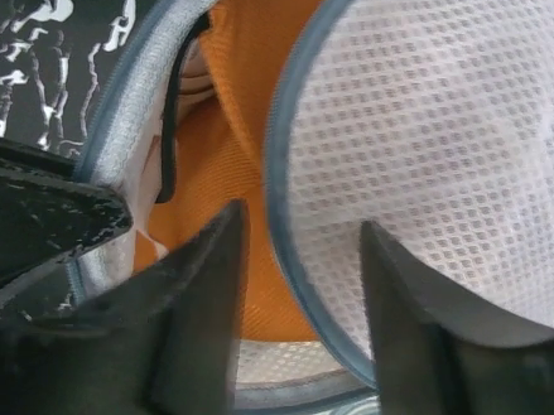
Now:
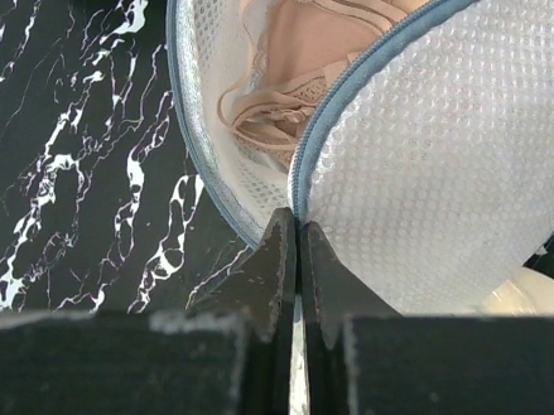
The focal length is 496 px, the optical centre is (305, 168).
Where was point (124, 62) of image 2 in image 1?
[51, 62]
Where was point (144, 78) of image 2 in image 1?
[81, 89]
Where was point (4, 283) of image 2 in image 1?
out of view
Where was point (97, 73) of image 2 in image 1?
[18, 73]
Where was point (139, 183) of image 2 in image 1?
hidden
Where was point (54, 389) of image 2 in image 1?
on the gripper
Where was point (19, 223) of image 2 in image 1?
out of view
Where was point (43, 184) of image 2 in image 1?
out of view
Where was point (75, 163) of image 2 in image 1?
hidden
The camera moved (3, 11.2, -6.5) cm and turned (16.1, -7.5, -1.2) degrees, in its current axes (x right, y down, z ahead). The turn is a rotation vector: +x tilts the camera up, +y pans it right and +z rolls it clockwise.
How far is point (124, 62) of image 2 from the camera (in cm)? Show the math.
Match in image 1: (51, 62)
Lens distortion: small
With the camera's turn undone = (51, 62) rotated by (-16.1, 7.5, 1.2) degrees = (133, 201)
Parallax in y = 201 - 62 = 139 px
Pixels from centre = 201 - 168 = 33 px
Depth = (focal length * move down - pixels from centre * move ahead) / parallax = (496 * 11.2 - 33 * (-6.5)) / 139 = (5555.2 - (-214.5)) / 139 = 5769.7 / 139 = 41.5 cm
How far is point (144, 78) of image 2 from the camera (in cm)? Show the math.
Match in image 1: (81, 89)
Lens distortion: small
With the camera's turn undone = (81, 89) rotated by (-16.1, 7.5, 1.2) degrees = (157, 226)
Parallax in y = 226 - 78 = 148 px
Pixels from centre = 226 - 168 = 58 px
Depth = (focal length * move down - pixels from centre * move ahead) / parallax = (496 * 11.2 - 58 * (-6.5)) / 148 = (5555.2 - (-377)) / 148 = 5932.2 / 148 = 40.1 cm
